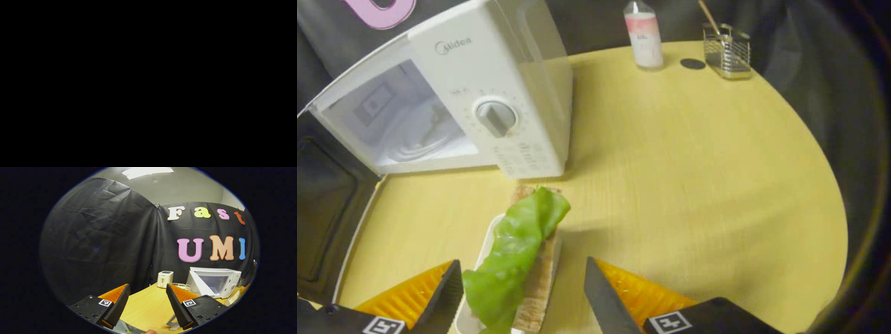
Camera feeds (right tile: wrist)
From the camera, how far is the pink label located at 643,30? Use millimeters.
Its depth is about 371 mm.
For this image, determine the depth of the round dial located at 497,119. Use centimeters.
I'd estimate 21.7 cm.
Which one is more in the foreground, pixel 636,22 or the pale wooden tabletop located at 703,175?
Should be the pale wooden tabletop located at 703,175.
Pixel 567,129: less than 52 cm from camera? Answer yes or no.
yes
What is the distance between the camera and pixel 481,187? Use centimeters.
I'd estimate 32.1 cm.
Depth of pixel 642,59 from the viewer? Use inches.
Estimated at 16.7 in.
